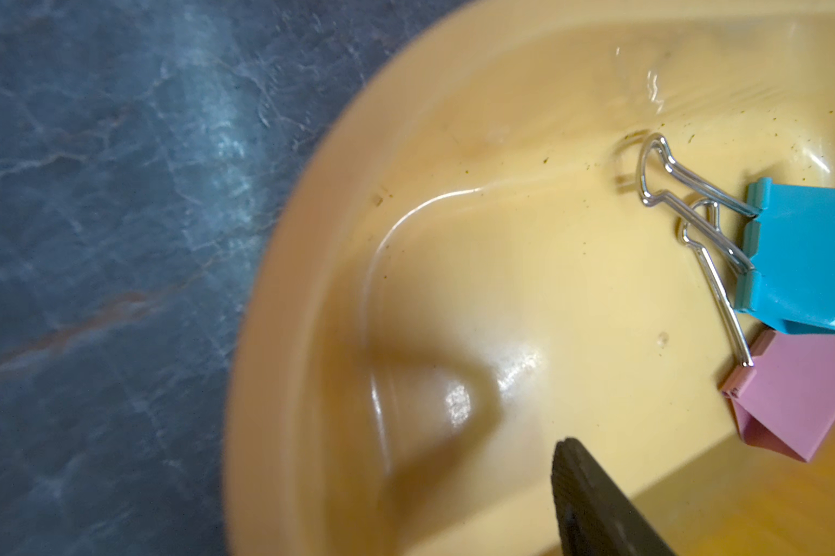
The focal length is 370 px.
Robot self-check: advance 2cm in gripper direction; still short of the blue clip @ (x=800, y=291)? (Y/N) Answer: Y
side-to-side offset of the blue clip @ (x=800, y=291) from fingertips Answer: For the blue clip @ (x=800, y=291): 133mm to the right.
